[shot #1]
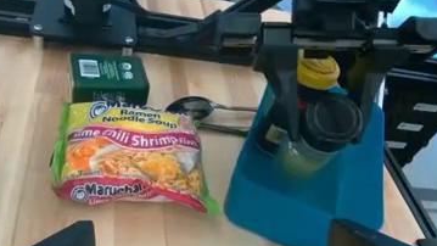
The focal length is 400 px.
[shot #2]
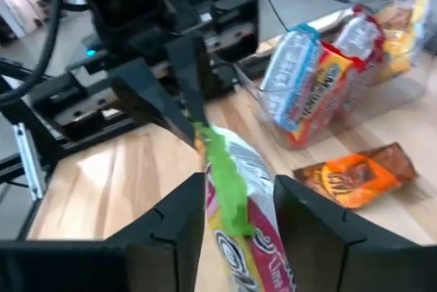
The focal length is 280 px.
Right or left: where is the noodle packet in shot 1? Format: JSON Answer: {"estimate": "left"}
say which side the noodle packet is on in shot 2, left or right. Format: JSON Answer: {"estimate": "right"}
